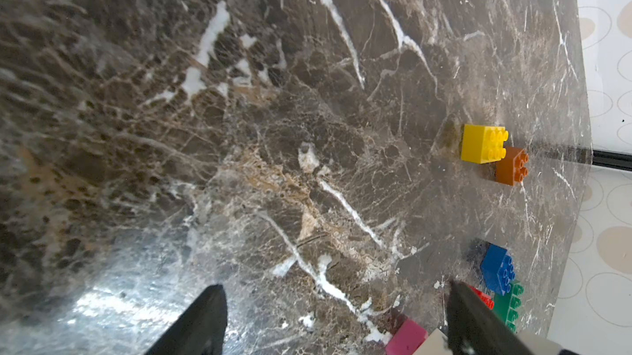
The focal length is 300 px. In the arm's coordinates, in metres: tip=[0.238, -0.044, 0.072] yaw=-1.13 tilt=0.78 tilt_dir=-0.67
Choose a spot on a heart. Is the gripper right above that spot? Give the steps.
Heart: at (403, 349)
Where the gripper would land: (246, 230)
Gap right in the image ≈ 0.116 m
Gap up in the image ≈ -0.124 m
Image right, in the arm's axes = (cos(yaw), sin(yaw)) = (cos(-1.13), sin(-1.13)) = (0.427, -0.904)
Image up, in the arm's axes = (-sin(yaw), cos(yaw)) = (0.904, 0.427)
Move = gap right · image right + gap up · image up = 0.116 · (0.427, -0.904) + (-0.124) · (0.904, 0.427) = (-0.063, -0.158) m
Goal = tip + move = (0.238, -0.044) + (-0.063, -0.158) = (0.175, -0.202) m
Distance to move = √((-0.063)² + (-0.158)²) = 0.170 m
Lined up (within 0.02 m)? 0.170 ≥ 0.02, so no
